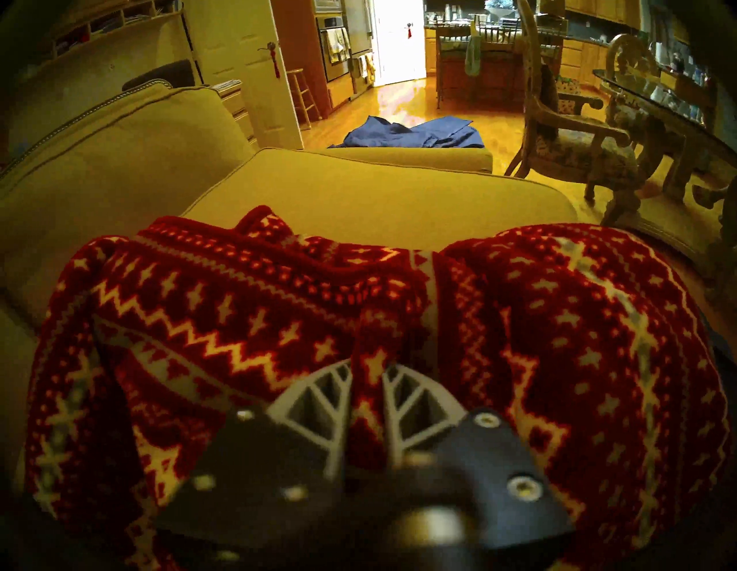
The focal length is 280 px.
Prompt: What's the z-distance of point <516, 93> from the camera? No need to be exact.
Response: 2821 millimeters

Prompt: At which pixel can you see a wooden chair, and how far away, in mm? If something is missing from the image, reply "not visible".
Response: <578, 131>, 961 millimeters

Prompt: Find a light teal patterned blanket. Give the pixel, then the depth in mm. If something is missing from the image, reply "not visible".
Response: not visible

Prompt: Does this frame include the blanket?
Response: yes

